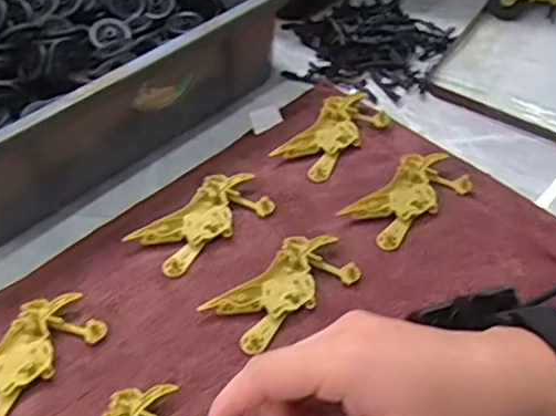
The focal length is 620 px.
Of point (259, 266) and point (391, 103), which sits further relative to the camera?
point (391, 103)

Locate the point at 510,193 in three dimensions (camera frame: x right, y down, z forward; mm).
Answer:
(187, -12, 499)

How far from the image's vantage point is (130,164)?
52.6 cm

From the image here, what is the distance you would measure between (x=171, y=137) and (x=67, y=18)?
0.570 feet

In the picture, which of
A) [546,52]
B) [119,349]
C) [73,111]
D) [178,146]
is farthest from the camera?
[546,52]

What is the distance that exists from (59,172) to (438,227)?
11.44 inches

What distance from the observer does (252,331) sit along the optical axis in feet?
1.350

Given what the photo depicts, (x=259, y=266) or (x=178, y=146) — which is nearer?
(x=259, y=266)

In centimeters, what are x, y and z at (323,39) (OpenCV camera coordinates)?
(4.5, -16.6, 61.6)

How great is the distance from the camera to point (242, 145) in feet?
1.761

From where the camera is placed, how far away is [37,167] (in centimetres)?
45.6

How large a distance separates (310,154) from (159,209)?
5.22 inches

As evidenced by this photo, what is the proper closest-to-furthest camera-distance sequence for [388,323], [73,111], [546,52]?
[388,323] → [73,111] → [546,52]

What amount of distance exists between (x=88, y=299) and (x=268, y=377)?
21.7 centimetres

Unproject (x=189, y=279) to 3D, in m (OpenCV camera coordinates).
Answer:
(-0.063, 0.051, 0.444)

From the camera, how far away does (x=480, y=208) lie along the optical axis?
488 millimetres

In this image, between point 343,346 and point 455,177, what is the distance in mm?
296

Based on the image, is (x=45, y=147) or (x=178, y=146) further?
(x=178, y=146)

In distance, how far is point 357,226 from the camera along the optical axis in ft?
1.554

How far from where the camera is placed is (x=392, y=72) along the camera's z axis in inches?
23.48

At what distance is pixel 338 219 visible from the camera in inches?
18.82

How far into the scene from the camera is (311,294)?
424 millimetres

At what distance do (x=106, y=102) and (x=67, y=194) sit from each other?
80 millimetres
